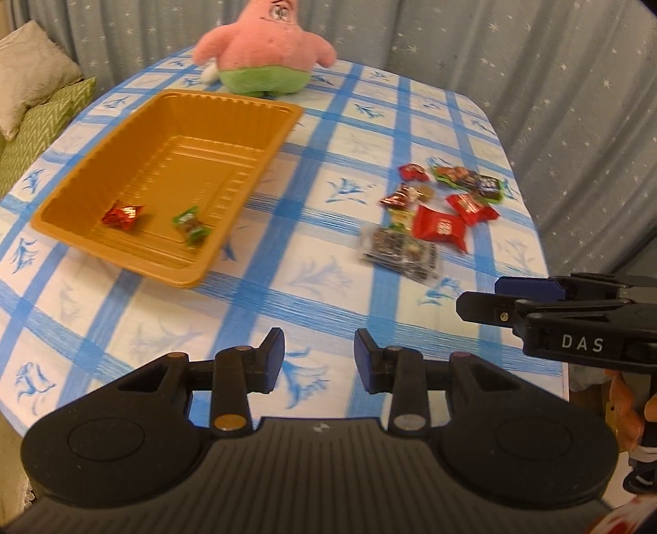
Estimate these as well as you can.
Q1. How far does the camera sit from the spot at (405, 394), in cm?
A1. Approximately 7.1 cm.

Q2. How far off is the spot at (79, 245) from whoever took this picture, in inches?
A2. Approximately 7.4 in.

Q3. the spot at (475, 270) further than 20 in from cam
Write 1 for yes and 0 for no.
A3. 0

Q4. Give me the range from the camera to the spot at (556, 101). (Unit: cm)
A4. Approximately 58.1 cm.

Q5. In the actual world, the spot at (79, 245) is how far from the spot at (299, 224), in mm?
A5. Approximately 213 mm.

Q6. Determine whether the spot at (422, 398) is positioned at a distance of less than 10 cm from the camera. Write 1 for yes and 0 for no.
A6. 1

